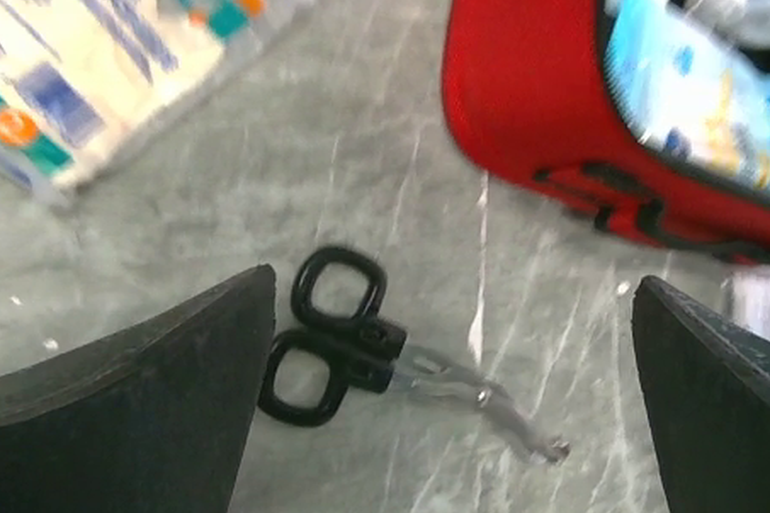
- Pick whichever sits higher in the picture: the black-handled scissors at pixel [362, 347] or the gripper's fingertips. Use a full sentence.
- In the picture, the gripper's fingertips appear higher than the black-handled scissors at pixel [362, 347].
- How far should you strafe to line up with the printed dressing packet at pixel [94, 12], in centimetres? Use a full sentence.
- The horizontal offset in the image from the tool tip to the printed dressing packet at pixel [94, 12] is 10.5 centimetres left.
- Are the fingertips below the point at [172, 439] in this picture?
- Nope.
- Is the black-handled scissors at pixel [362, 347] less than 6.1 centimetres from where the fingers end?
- nope
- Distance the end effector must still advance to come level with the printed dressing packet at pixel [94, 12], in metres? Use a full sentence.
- The fingertips would come level with the printed dressing packet at pixel [94, 12] after a forward move of 0.080 metres.
